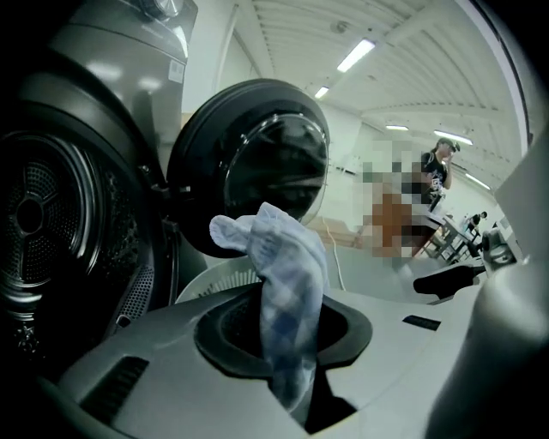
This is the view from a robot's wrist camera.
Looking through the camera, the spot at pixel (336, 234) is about 116.3 centimetres away.
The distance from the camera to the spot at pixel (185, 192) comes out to 17.6 centimetres.
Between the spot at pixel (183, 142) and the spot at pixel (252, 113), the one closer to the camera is the spot at pixel (183, 142).
